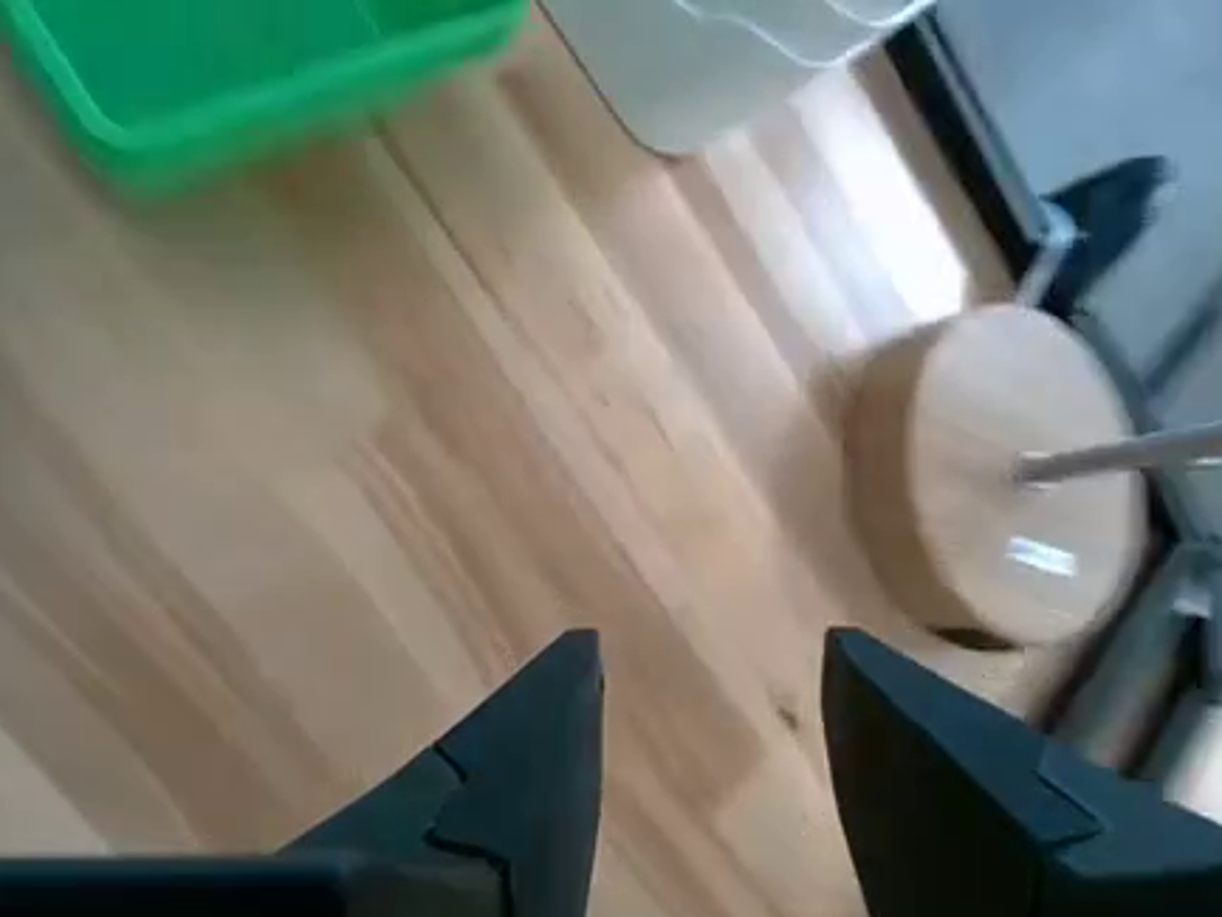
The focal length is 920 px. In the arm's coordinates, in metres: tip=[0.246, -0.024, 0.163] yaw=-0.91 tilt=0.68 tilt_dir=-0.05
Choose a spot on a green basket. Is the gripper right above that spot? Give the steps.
Green basket: at (190, 83)
Where the gripper would land: (383, 648)
Gap right in the picture ≈ -0.062 m
Gap up in the picture ≈ 0.155 m
Picture right, in the arm's axes = (cos(yaw), sin(yaw)) = (cos(-0.91), sin(-0.91)) = (0.614, -0.790)
Picture up, in the arm's axes = (-sin(yaw), cos(yaw)) = (0.790, 0.614)
Move = gap right × picture right + gap up × picture up = -0.062 × (0.614, -0.790) + 0.155 × (0.790, 0.614) = (0.084, 0.144) m
New position = tip + move = (0.246, -0.024) + (0.084, 0.144) = (0.330, 0.120) m
Distance to move = √(0.084² + 0.144²) = 0.167 m
Lined up (within 0.02 m)? 0.167 ≥ 0.02, so no
